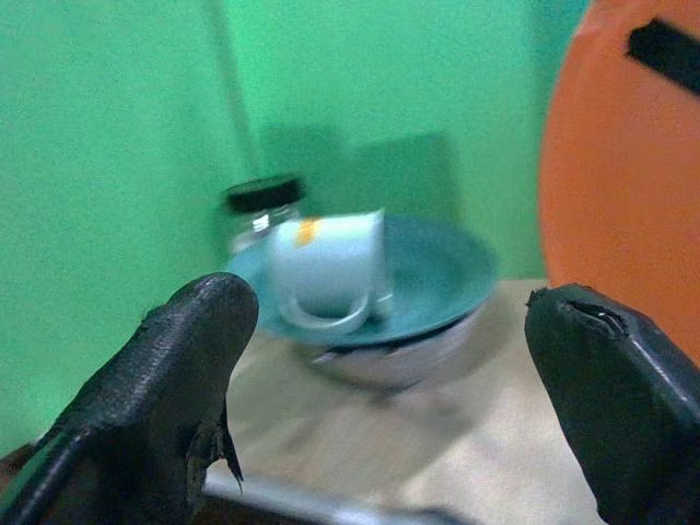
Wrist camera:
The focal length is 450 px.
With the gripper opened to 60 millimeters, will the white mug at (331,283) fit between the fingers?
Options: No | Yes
No
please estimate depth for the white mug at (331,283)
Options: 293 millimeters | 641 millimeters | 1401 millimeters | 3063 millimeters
293 millimeters
